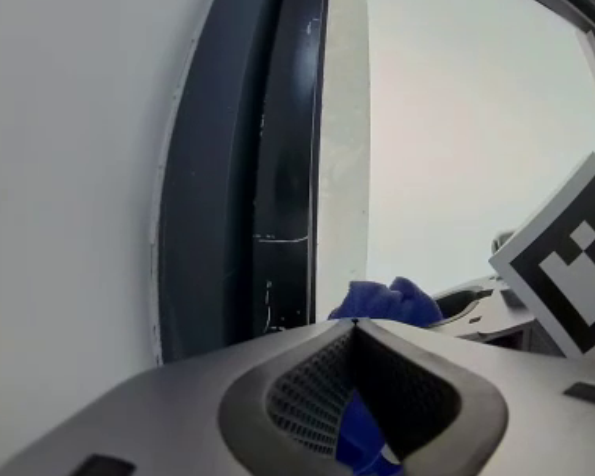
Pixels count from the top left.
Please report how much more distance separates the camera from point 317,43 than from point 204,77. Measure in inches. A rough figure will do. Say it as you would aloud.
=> one inch
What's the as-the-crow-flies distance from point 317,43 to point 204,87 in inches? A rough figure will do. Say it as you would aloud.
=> four inches
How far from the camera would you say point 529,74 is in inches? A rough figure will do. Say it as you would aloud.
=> nine inches
